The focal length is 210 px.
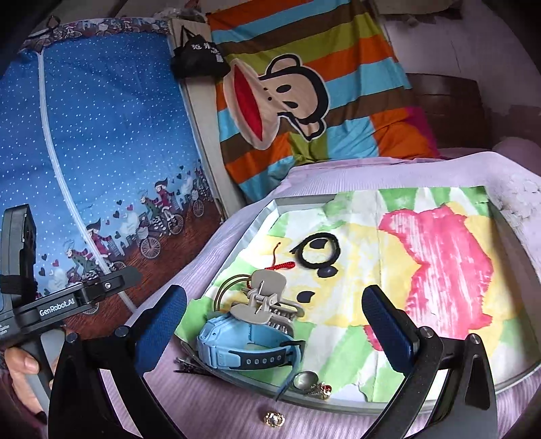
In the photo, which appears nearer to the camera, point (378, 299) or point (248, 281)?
point (378, 299)

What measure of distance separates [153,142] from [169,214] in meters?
0.346

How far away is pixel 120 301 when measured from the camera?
623mm

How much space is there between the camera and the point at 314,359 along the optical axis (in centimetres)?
14.1

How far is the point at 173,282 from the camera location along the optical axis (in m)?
0.249

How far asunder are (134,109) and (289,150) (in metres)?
0.837

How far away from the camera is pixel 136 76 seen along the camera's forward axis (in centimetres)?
61.2

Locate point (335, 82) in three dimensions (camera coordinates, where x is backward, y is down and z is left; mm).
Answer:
(-1035, -920, -403)

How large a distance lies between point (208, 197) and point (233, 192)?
0.274 meters

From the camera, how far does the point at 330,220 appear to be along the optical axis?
278 millimetres

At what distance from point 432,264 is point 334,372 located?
5.94 inches

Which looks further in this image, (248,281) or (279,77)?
(279,77)

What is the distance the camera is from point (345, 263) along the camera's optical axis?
0.706 feet

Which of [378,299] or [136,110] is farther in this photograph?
[136,110]

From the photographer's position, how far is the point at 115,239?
2.027ft

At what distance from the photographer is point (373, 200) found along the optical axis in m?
0.256

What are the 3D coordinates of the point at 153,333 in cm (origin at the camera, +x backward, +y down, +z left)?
(-6.9, 4.4, 5.0)

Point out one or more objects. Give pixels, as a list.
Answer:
- red cord bracelet (280,266)
- black hair tie (318,251)
- small ring (321,388)
- gold ring (274,418)
- blue watch (250,347)
- grey tray (338,403)
